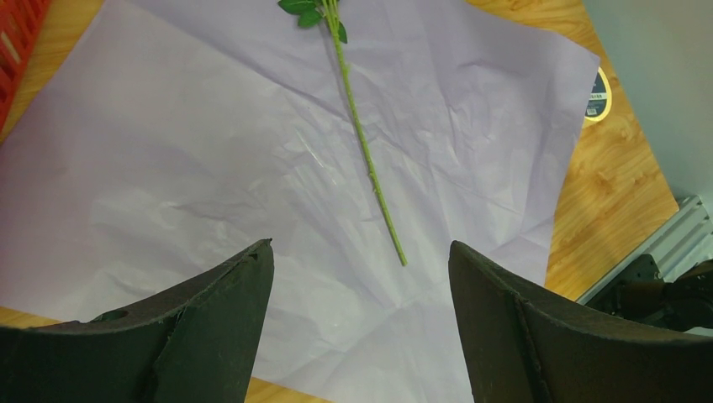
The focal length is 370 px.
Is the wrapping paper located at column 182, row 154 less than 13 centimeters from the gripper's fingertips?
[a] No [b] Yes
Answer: a
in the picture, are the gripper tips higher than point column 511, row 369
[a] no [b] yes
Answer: b
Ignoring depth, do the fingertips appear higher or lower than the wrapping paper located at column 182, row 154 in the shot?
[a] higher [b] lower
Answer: b
